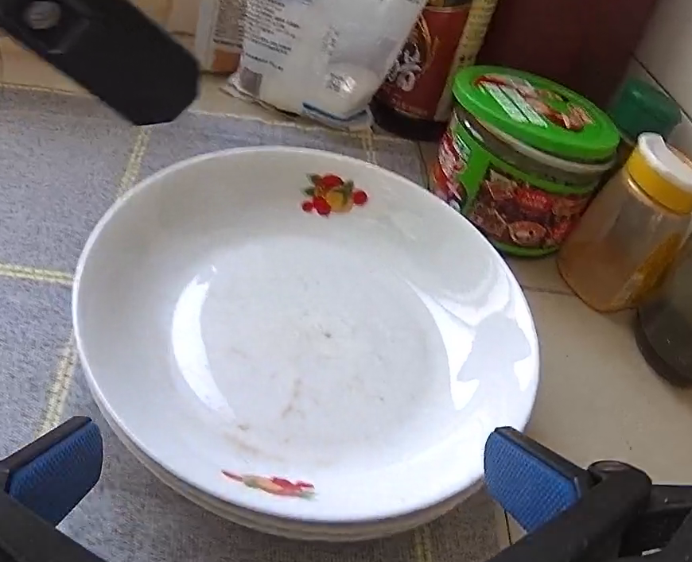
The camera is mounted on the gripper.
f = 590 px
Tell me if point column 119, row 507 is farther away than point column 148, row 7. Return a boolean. False
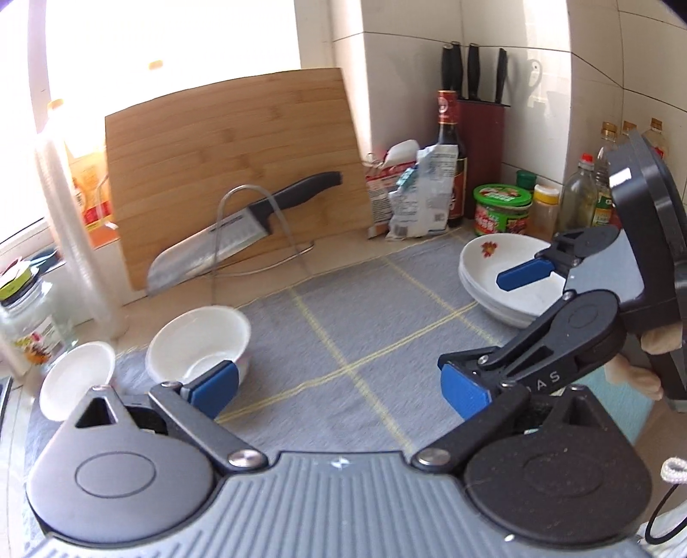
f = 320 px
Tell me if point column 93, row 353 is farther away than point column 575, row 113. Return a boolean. False
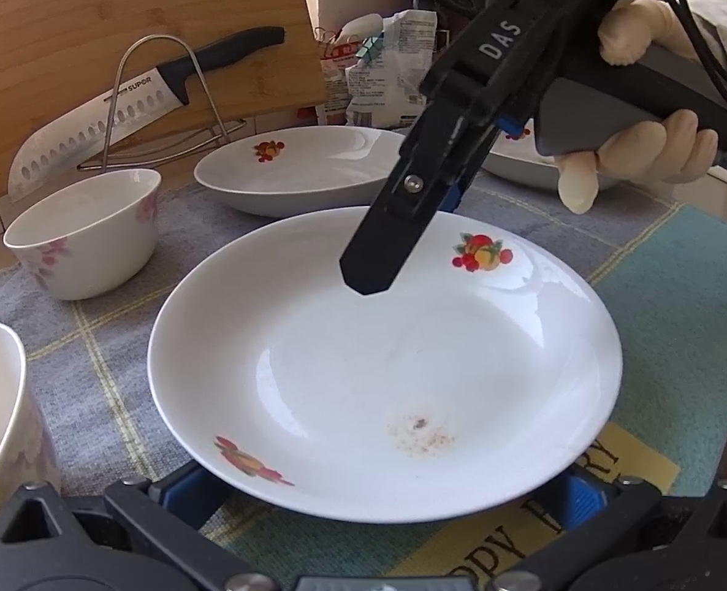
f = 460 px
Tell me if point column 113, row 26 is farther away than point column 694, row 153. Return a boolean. True
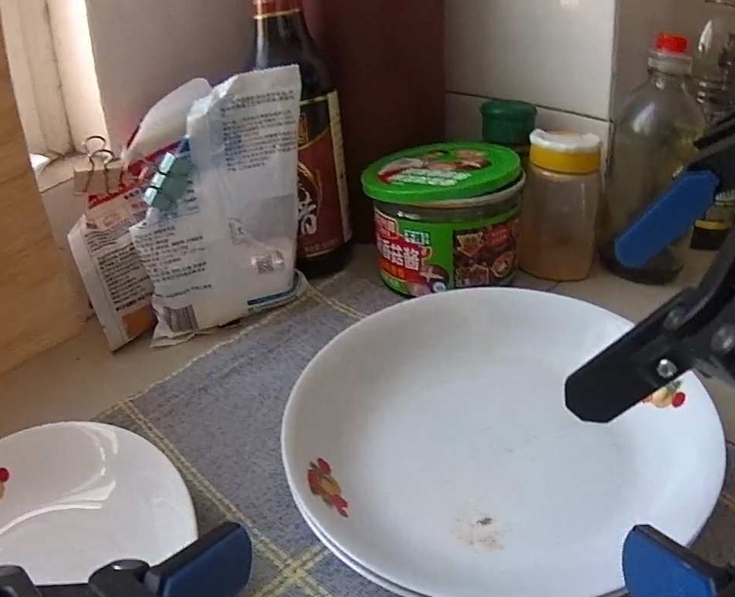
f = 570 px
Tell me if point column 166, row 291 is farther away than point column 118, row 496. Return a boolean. True
